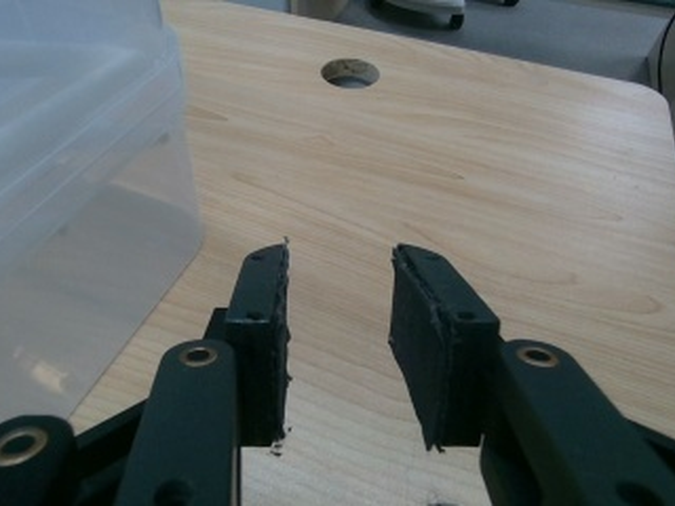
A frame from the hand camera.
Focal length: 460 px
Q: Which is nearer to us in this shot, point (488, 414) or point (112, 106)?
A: Closer: point (488, 414)
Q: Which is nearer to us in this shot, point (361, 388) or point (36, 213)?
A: Closer: point (36, 213)
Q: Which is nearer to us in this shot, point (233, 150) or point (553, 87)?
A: Closer: point (233, 150)
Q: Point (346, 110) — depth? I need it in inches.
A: Looks like 14.0 in.
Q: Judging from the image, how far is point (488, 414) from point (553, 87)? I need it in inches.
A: Just about 15.3 in.
